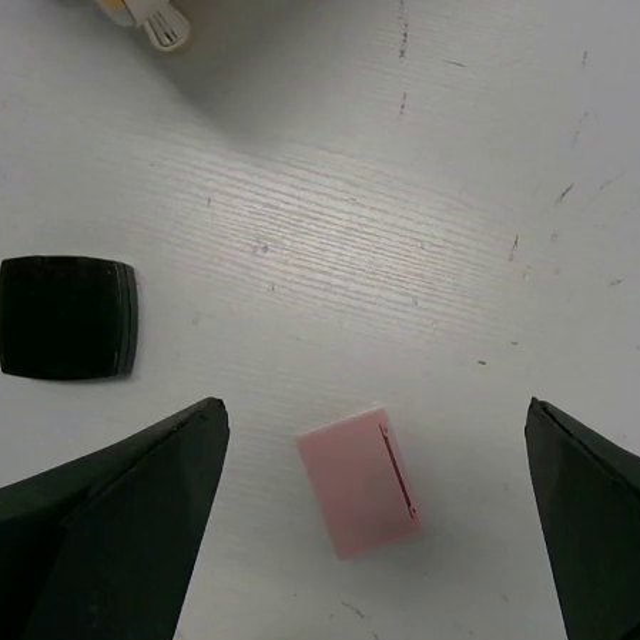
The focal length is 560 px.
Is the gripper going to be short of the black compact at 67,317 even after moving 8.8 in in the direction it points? nope
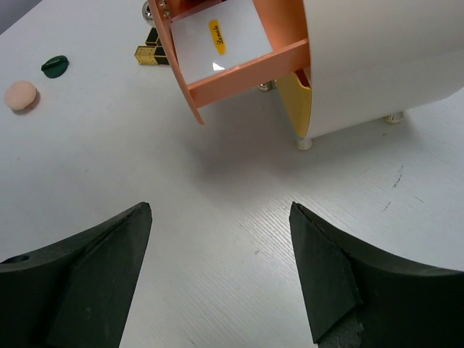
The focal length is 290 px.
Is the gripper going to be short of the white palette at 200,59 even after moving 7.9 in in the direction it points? nope
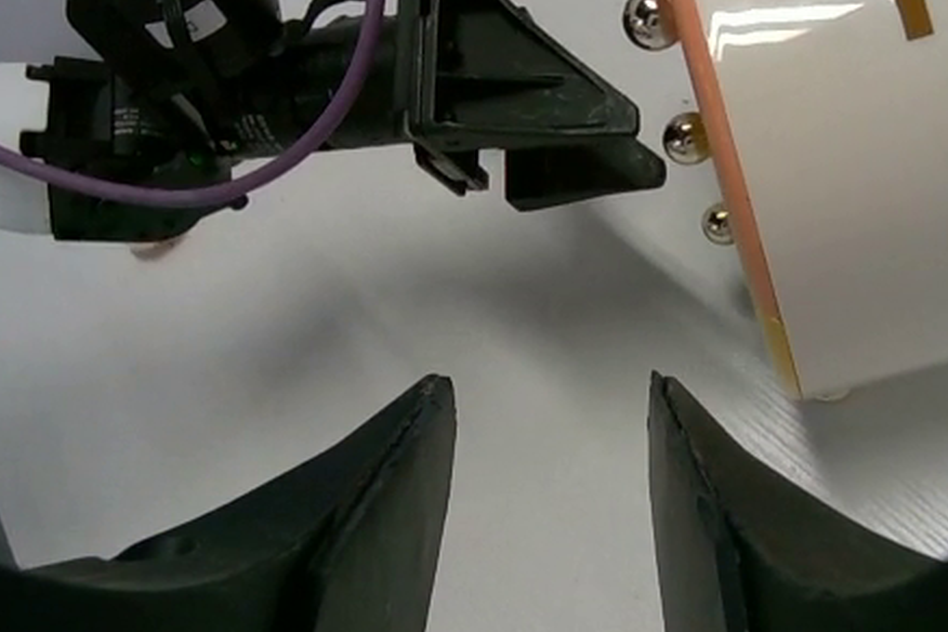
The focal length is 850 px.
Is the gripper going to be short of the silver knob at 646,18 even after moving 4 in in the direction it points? yep
